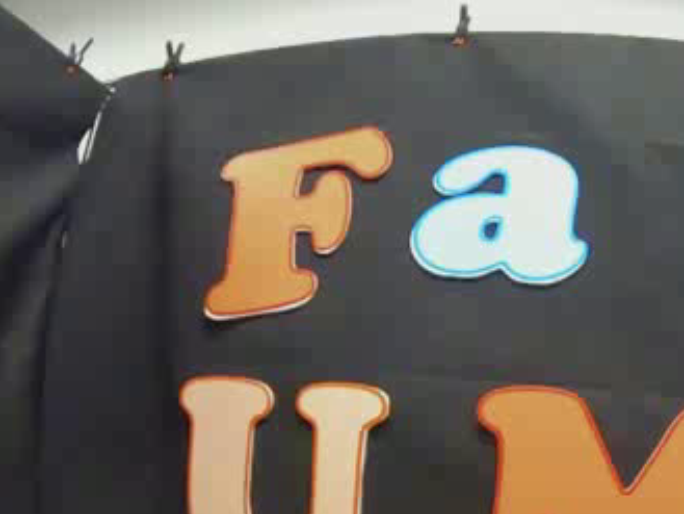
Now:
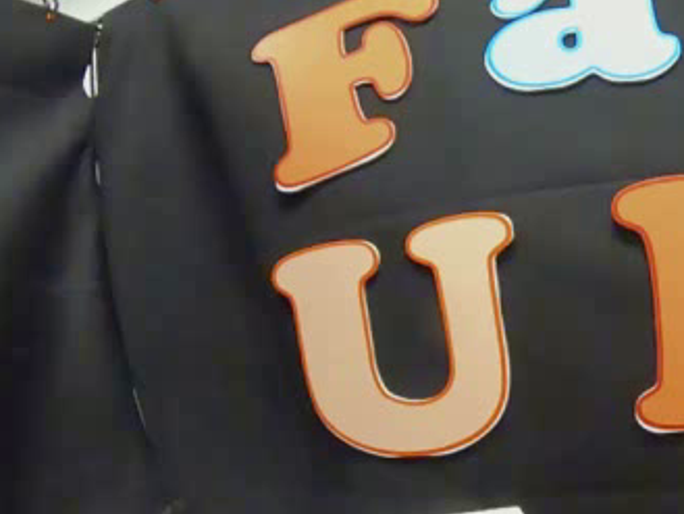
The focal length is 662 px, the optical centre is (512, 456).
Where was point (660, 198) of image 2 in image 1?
[521, 406]
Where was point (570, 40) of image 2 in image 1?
[491, 230]
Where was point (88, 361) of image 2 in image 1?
[8, 421]
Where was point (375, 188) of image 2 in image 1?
[287, 334]
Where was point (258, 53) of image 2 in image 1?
[227, 171]
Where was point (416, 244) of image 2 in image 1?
[305, 400]
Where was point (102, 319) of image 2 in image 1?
[31, 385]
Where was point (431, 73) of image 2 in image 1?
[363, 235]
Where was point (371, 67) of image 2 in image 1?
[314, 216]
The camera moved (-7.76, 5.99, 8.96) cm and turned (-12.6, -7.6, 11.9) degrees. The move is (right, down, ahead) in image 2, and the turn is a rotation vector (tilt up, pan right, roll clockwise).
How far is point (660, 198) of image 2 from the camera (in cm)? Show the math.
Match in image 1: (521, 406)
Lens distortion: too large to triangulate
Estimated depth ≈ 65.0 cm
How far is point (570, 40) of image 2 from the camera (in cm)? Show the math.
Match in image 1: (491, 230)
Lens distortion: too large to triangulate
Estimated depth ≈ 63.7 cm
